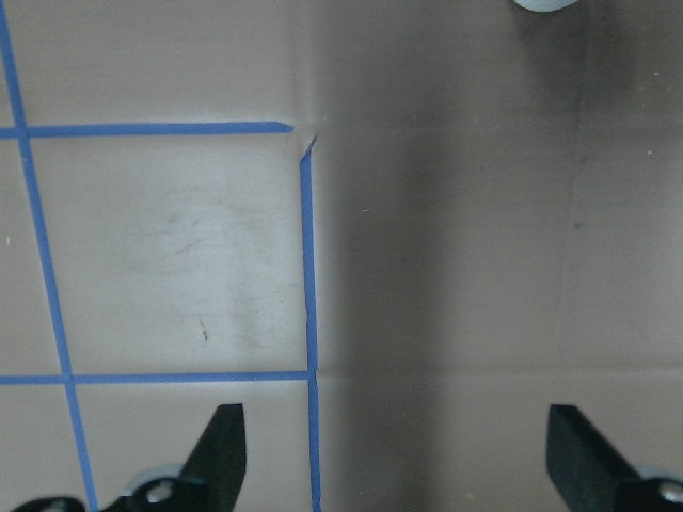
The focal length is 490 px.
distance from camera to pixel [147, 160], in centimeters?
43.9
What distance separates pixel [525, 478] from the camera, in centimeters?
53.2
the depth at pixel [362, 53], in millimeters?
419
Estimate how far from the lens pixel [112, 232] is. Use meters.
0.455
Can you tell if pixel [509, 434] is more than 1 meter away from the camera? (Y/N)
N
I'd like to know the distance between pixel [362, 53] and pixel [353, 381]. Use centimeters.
30.9
